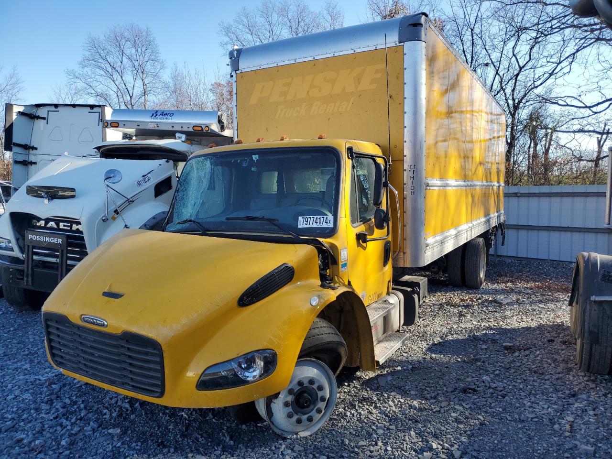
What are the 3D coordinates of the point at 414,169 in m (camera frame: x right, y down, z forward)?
(1.17, -0.64, 4.80)

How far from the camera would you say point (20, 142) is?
9.16m

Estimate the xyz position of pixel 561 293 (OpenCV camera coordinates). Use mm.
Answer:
(4591, 1147, 8008)

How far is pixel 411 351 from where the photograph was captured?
5.14m

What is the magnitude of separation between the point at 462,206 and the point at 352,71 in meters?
2.97

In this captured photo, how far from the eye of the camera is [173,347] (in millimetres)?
2635

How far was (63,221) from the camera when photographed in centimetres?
573

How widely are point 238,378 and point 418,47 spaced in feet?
12.6

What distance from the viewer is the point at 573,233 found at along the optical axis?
11.4m

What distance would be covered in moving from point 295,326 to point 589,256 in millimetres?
3393

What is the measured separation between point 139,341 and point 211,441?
1065 mm

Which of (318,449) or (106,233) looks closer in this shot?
(318,449)

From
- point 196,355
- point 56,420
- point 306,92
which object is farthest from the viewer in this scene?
point 306,92

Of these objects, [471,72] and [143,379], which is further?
[471,72]

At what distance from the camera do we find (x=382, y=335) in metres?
4.52

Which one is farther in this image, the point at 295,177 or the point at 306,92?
the point at 306,92

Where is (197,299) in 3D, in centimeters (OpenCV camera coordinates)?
(-69, 45, 283)

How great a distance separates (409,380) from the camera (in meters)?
4.33

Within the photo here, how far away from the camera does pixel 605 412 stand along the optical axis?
3.64m

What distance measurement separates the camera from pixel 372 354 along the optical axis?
3791 millimetres

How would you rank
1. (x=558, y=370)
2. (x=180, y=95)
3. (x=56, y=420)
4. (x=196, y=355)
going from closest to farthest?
(x=196, y=355), (x=56, y=420), (x=558, y=370), (x=180, y=95)

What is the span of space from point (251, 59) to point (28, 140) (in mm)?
6266

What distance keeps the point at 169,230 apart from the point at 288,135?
6.88 ft
